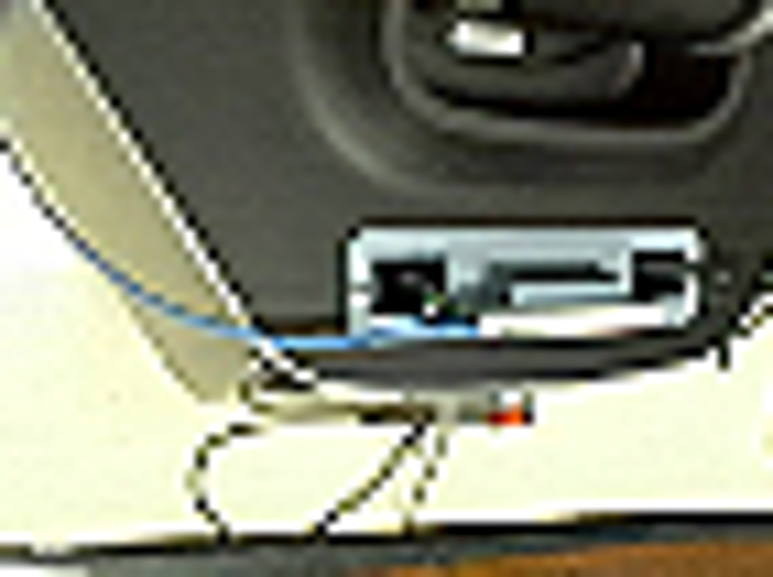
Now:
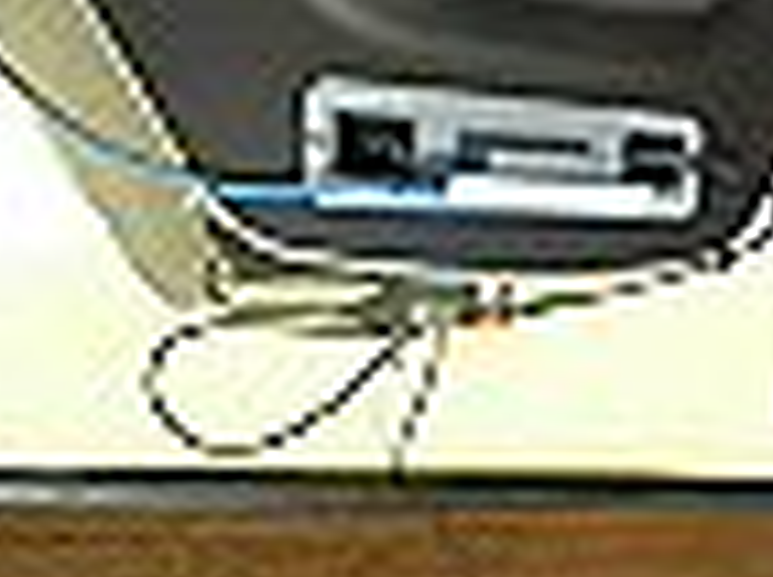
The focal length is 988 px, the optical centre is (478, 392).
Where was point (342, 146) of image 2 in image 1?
[383, 291]
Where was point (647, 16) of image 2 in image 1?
[651, 151]
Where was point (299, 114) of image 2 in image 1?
[343, 265]
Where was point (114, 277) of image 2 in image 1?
[137, 363]
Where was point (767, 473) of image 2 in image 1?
[756, 506]
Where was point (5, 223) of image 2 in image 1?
[37, 321]
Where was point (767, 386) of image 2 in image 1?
[755, 425]
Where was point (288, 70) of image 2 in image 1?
[333, 226]
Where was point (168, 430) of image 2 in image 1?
[198, 511]
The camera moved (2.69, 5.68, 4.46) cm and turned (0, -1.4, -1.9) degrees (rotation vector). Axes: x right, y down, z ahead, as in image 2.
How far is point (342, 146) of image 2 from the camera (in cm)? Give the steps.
Match in image 1: (383, 291)
Lens distortion: small
Corrected for the turn = (383, 291) rotated by (0, 1.4, 1.9) degrees = (411, 289)
Parallax in y = 289 - 146 = 143 px
Pixels from centre = 289 - 392 = -103 px
Depth = (focal length · move down - pixels from centre · move ahead) / parallax = (988 · 5.68 - (-103) · 4.46) / 143 = (5611.84 - (-459.38)) / 143 = 6071.22 / 143 = 42.5 cm
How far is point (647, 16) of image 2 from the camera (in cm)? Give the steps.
Match in image 1: (651, 151)
Lens distortion: small
Corrected for the turn = (651, 151) rotated by (0, 1.4, 1.9) degrees = (684, 156)
Parallax in y = 156 - 16 = 140 px
Pixels from centre = 156 - 392 = -236 px
Depth = (focal length · move down - pixels from centre · move ahead) / parallax = (988 · 5.68 - (-236) · 4.46) / 140 = (5611.84 - (-1052.56)) / 140 = 6664.4 / 140 = 47.6 cm
